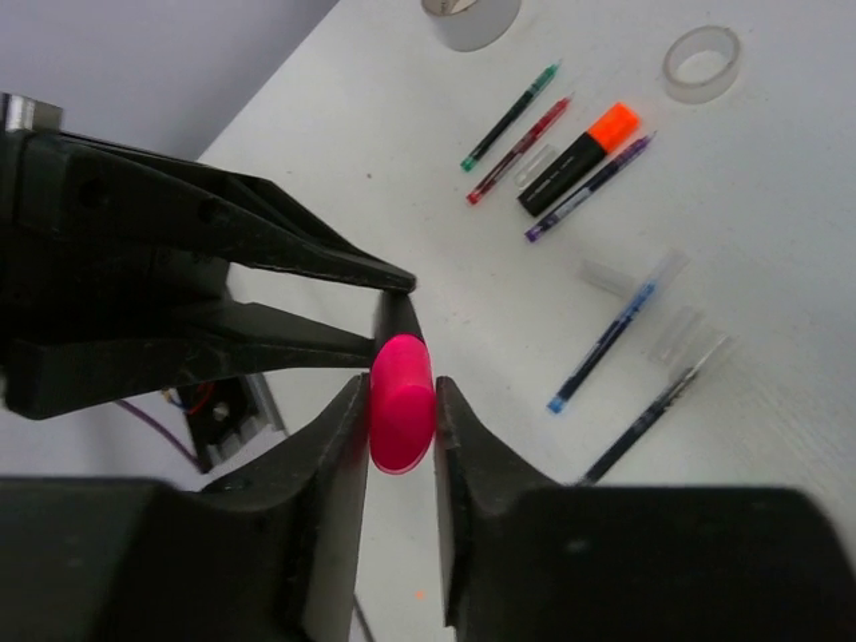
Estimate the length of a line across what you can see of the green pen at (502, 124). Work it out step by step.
Actual span ≈ 12.3 cm
Endpoints: (463, 169), (560, 61)
Span in pixels = sqrt((560 - 463)^2 + (169 - 61)^2) = 145 px
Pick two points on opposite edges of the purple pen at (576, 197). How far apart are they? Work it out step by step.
Actual span ≈ 11.6 cm
Endpoints: (529, 238), (650, 135)
Span in pixels = sqrt((650 - 529)^2 + (238 - 135)^2) = 159 px
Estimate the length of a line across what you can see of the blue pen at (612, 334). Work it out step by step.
Actual span ≈ 14.2 cm
Endpoints: (550, 408), (681, 253)
Span in pixels = sqrt((681 - 550)^2 + (408 - 253)^2) = 203 px
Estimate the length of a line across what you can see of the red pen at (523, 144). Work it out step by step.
Actual span ≈ 11.8 cm
Endpoints: (469, 202), (569, 97)
Span in pixels = sqrt((569 - 469)^2 + (202 - 97)^2) = 145 px
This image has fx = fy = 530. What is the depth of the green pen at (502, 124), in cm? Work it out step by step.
Distance = focal length * actual span / span in pixels = 530 * 12.3 / 145 = 45.0 cm
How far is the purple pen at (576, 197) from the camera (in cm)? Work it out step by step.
Distance = focal length * actual span / span in pixels = 530 * 11.6 / 159 = 38.7 cm
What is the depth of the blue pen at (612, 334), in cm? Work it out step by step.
Distance = focal length * actual span / span in pixels = 530 * 14.2 / 203 = 37.1 cm
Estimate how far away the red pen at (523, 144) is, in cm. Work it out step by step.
Distance = focal length * actual span / span in pixels = 530 * 11.8 / 145 = 43.1 cm
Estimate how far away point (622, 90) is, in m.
0.415
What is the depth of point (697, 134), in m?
0.377
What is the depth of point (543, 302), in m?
0.404
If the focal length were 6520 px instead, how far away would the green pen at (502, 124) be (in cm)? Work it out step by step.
Distance = focal length * actual span / span in pixels = 6520 * 12.3 / 145 = 553.1 cm
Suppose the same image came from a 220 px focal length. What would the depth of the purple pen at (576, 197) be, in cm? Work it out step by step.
Distance = focal length * actual span / span in pixels = 220 * 11.6 / 159 = 16.1 cm
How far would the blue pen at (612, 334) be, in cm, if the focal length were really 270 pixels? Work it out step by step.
Distance = focal length * actual span / span in pixels = 270 * 14.2 / 203 = 18.9 cm
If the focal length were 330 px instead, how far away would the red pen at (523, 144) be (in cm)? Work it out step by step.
Distance = focal length * actual span / span in pixels = 330 * 11.8 / 145 = 26.9 cm
